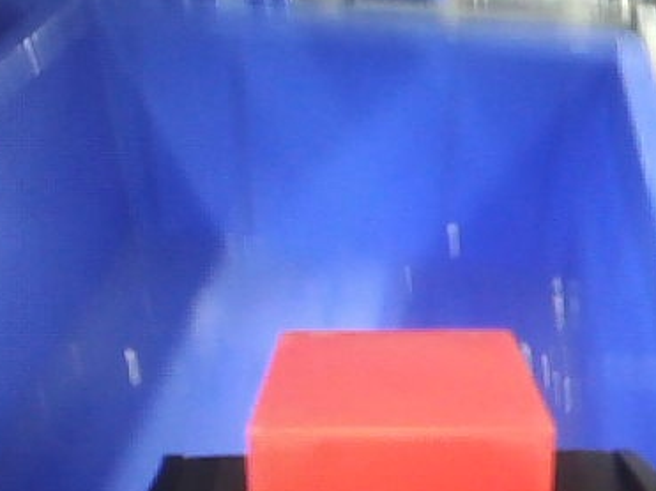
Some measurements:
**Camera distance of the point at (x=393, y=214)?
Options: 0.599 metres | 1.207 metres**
0.599 metres

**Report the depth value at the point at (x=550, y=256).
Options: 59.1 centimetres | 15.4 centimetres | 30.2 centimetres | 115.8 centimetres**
59.1 centimetres

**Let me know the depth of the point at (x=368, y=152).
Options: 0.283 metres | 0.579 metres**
0.579 metres

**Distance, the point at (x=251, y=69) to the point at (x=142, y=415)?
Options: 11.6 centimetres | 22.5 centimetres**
22.5 centimetres

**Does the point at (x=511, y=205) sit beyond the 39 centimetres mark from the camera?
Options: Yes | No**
Yes

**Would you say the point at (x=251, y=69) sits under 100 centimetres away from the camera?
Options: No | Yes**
Yes

